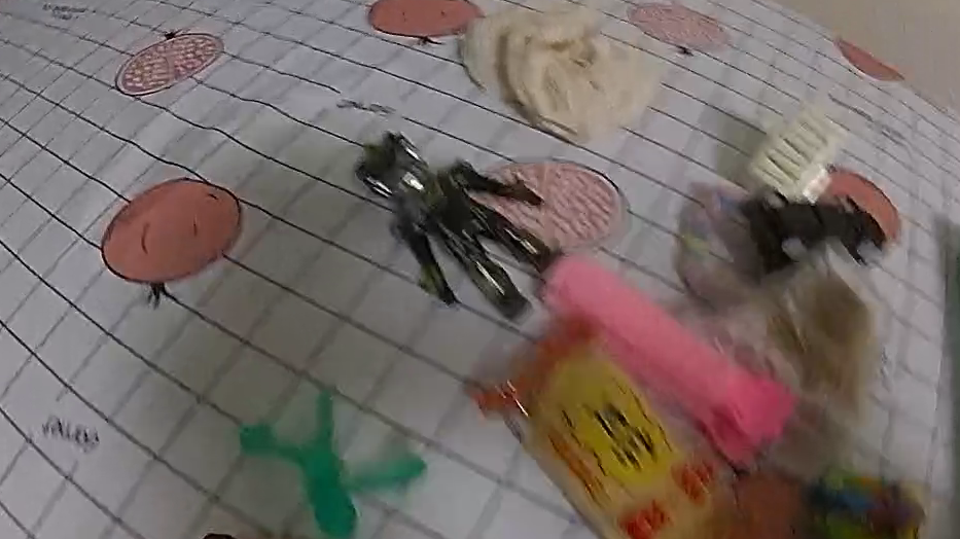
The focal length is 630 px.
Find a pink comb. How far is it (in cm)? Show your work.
Location: (739, 407)
Endpoints: (563, 259), (774, 437)
Span in pixels = √((774 − 563)² + (437 − 259)²) = 276 px
Real span ≈ 10.5 cm
Depth = focal length × real span / span in pixels = 630 × 10.5 / 276 = 24.0 cm
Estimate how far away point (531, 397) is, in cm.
22.2
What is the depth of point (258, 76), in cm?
31.2
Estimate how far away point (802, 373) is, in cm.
23.4
